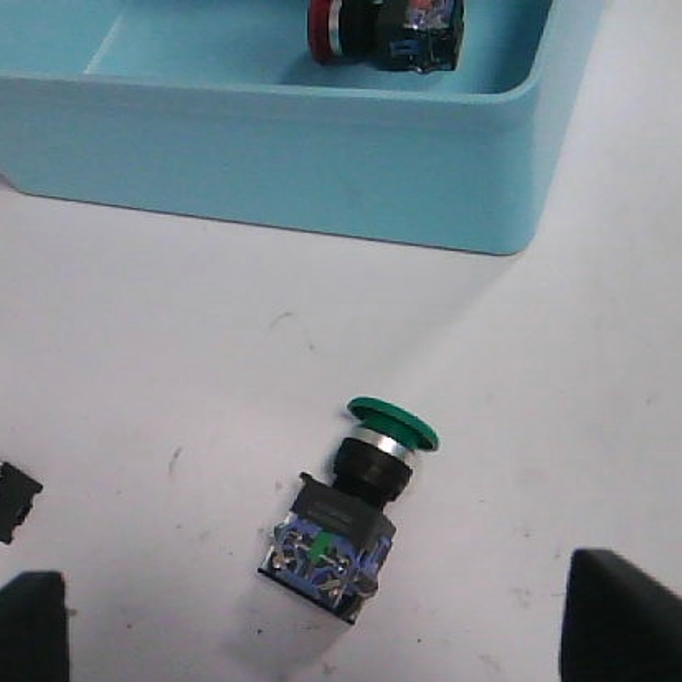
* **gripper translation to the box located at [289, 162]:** left by 0.6 in, then up by 1.3 in, then forward by 9.5 in
